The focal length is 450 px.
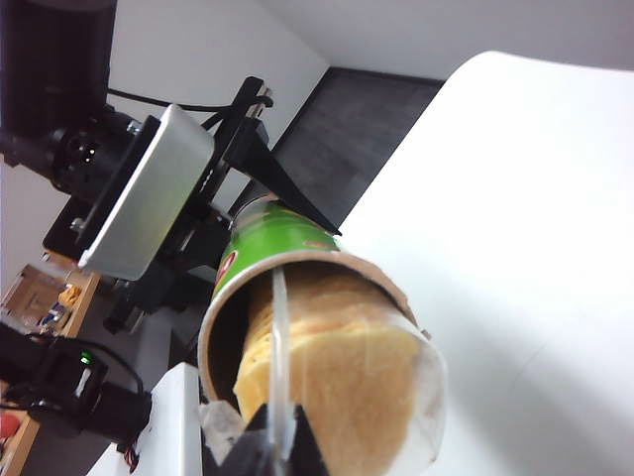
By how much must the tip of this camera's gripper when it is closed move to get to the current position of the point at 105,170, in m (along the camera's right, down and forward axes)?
(-0.111, -0.074, 0.154)

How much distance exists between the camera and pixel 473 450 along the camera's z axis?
11.58 inches

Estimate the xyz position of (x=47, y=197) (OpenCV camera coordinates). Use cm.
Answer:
(-166.7, -23.4, 273.8)

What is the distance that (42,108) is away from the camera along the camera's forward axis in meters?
0.24

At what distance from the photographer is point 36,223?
276.6 centimetres

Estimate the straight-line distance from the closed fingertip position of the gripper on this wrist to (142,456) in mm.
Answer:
514

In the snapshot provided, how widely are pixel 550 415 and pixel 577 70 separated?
29.8 cm

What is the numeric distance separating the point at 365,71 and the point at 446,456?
2.84 meters

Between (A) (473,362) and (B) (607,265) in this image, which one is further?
(A) (473,362)

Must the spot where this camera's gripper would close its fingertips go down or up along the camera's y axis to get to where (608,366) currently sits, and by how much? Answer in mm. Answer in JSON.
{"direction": "down", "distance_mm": 36}

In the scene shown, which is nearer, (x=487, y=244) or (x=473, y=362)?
(x=473, y=362)

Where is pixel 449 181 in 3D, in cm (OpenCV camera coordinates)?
(13.0, -5.6, 46.2)

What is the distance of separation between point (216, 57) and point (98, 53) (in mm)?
2943

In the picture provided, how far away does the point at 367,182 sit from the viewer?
6.963ft

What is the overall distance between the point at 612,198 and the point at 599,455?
6.55 inches

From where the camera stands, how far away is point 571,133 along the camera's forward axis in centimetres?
36.8

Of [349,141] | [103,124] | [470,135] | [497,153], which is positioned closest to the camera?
[103,124]

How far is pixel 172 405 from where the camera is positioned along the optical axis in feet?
1.73

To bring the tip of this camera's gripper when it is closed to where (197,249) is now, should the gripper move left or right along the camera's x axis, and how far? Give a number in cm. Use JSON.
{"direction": "left", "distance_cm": 7.0}

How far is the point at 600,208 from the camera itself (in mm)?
312

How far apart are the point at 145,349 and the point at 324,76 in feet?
7.22

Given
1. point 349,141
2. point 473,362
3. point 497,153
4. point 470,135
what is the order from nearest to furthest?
point 473,362 < point 497,153 < point 470,135 < point 349,141

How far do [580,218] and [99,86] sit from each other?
1.057 feet

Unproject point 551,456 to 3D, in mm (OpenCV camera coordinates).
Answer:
(129, 124, 255)

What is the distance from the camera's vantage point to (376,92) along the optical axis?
258.7cm

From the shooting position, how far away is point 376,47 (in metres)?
2.18

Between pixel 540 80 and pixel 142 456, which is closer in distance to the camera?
pixel 540 80
